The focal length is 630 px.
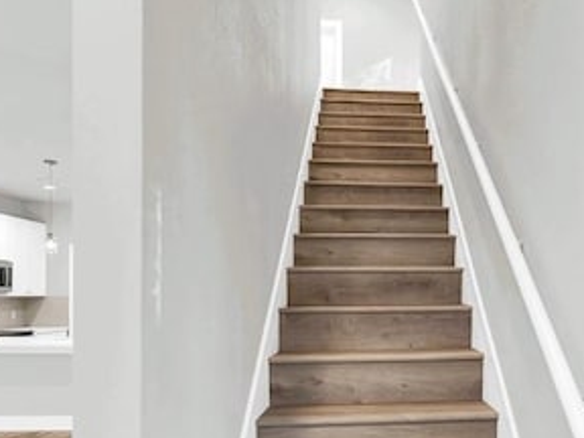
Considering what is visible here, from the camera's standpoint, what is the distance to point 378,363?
224 centimetres

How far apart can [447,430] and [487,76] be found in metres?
1.31

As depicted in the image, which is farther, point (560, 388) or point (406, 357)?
point (406, 357)

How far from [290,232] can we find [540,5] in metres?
1.63

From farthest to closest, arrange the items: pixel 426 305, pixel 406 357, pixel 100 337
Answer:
pixel 426 305 → pixel 406 357 → pixel 100 337

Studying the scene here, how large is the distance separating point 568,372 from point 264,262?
52.0 inches

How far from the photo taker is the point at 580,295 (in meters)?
1.28

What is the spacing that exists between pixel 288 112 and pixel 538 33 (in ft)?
5.21

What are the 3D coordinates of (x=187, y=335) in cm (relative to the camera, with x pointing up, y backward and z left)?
(-25, -136, 21)

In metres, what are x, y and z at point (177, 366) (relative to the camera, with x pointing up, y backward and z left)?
(-0.29, -1.28, 0.21)

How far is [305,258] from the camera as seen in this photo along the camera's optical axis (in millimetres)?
2979

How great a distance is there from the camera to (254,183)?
216 cm

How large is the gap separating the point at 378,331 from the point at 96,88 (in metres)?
1.64

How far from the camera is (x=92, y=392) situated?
107cm

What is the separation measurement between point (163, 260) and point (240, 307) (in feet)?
2.37

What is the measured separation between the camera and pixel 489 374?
2.11m

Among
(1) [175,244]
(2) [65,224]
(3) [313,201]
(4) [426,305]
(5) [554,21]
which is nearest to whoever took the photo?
(1) [175,244]

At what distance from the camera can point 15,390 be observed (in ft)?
20.6

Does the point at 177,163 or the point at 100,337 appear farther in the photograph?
the point at 177,163

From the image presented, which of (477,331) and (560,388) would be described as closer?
(560,388)

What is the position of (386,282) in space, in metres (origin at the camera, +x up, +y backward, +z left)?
(-0.28, -2.72, -0.42)

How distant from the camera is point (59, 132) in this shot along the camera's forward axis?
18.6ft

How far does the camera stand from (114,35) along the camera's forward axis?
1.12 meters
